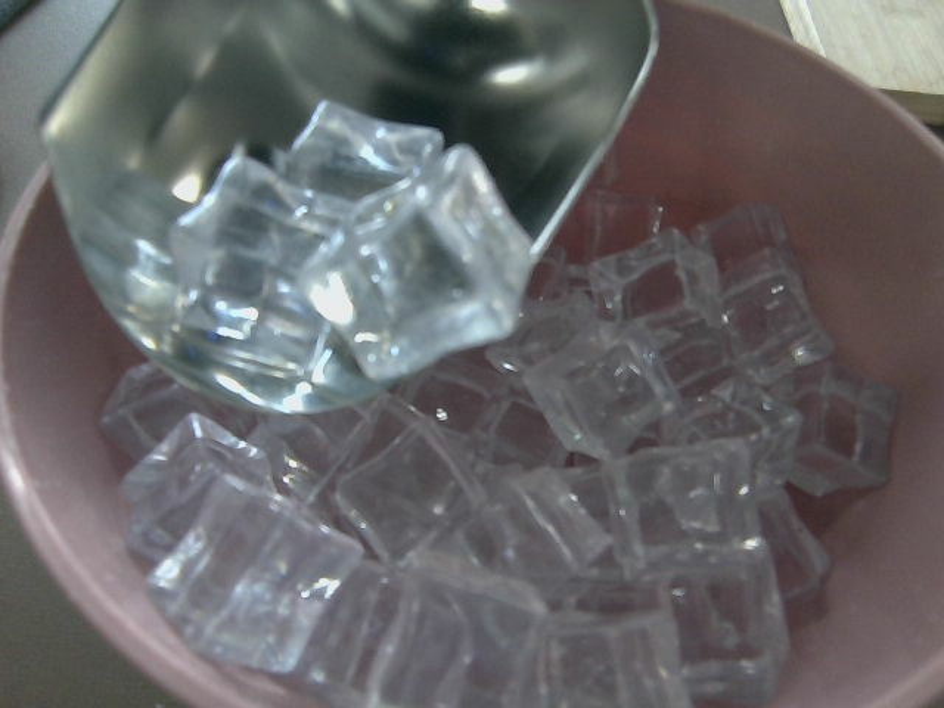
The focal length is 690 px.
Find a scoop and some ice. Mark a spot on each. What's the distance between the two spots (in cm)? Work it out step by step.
Scoop: pixel (533, 81), depth: about 17.4 cm
Ice: pixel (421, 279), depth: about 13.3 cm
Gap in the image plane: about 6.0 cm
Depth gap = 17.4 - 13.3 = 4.1 cm
Straight-line distance = sqrt(gap in the image plane^2 + depth gap^2) = sqrt(6.0^2 + 4.1^2) = 7.3 cm
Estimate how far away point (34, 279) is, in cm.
14.1
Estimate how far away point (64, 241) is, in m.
0.147
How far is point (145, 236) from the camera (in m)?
0.143
